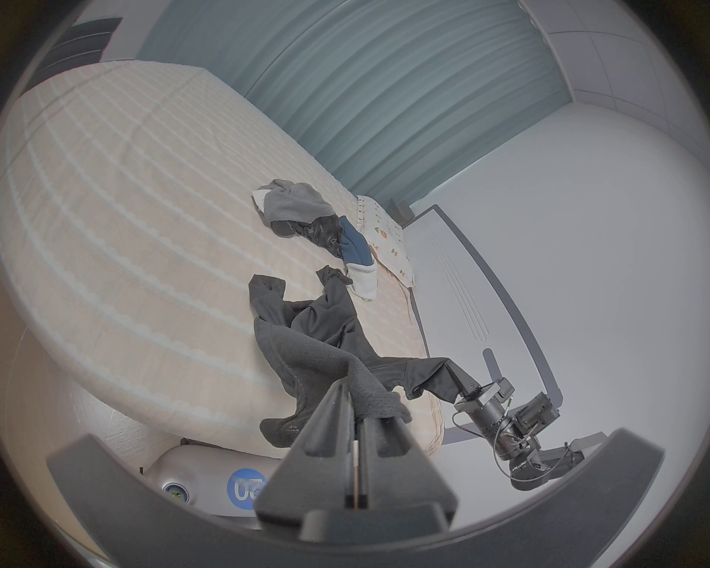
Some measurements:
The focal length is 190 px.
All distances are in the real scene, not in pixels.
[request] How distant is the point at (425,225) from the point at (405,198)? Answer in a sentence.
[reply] It's about 53.4 cm.
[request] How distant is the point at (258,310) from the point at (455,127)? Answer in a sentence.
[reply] It's about 189.4 cm.
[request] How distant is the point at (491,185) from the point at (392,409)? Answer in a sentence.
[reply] It's about 159.5 cm.
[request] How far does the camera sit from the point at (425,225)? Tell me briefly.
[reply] Approximately 134.8 cm.
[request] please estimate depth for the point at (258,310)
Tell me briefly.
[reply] Close to 32.2 cm.
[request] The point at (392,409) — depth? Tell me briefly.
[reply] Roughly 7.0 cm from the viewpoint.
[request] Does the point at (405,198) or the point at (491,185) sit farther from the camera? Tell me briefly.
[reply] Probably the point at (405,198).
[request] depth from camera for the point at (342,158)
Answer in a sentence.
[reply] It's about 142.2 cm away.
